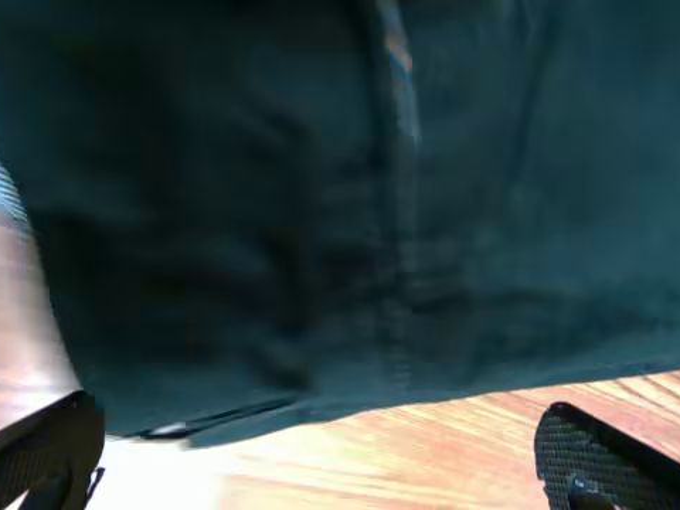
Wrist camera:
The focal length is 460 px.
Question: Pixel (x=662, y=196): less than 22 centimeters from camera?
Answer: yep

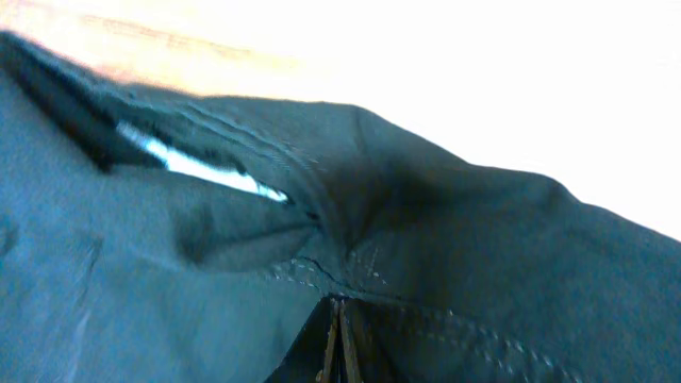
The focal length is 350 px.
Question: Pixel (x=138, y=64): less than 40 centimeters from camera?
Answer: yep

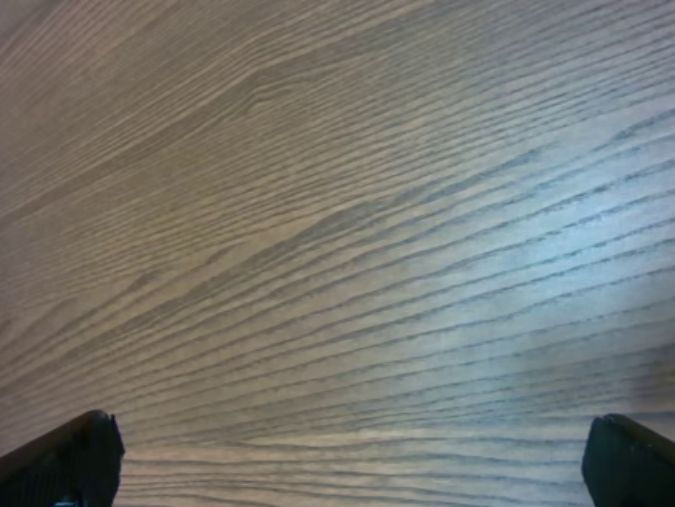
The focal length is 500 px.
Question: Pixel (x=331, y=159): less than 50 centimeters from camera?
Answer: yep

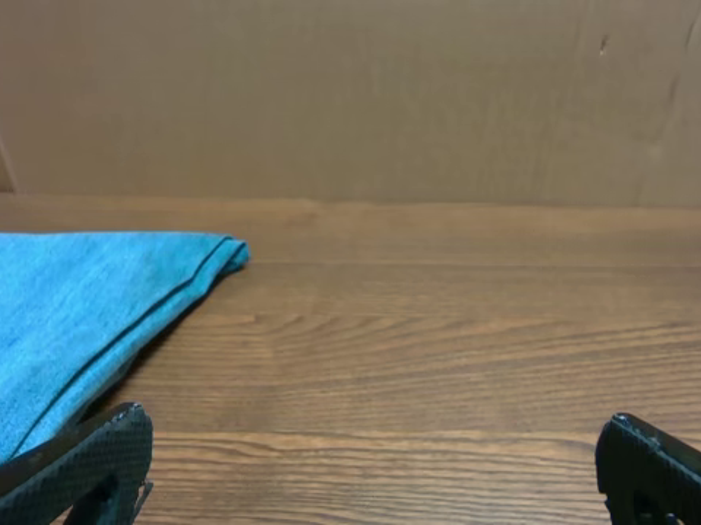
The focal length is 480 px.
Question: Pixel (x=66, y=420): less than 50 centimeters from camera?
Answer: yep

